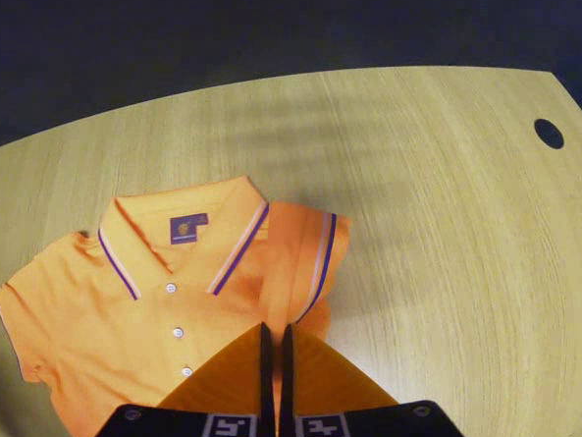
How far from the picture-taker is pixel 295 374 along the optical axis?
0.103 m

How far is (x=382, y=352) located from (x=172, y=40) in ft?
1.337

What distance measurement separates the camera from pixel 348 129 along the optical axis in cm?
33.9

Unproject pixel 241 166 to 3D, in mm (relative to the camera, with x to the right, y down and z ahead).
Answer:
(-52, -62, 327)

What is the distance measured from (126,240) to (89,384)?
18.6 centimetres

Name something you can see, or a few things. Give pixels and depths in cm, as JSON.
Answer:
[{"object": "wooden table", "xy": [445, 229], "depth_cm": 28.8}, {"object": "orange polo shirt", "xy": [131, 307], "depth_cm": 26.3}]

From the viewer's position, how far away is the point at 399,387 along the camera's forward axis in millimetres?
233

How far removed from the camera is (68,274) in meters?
0.280

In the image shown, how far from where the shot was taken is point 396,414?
6.9cm

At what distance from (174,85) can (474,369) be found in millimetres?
501

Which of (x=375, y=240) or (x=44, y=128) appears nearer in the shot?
(x=375, y=240)

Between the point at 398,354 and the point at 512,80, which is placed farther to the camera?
the point at 512,80

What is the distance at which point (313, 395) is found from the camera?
0.090 m

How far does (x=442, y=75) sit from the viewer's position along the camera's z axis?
0.369 metres

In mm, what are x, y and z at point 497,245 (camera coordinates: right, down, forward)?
(215, 36, 277)

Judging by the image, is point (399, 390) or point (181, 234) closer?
point (399, 390)

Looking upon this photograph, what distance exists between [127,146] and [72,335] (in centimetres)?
26.5

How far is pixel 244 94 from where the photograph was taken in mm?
366
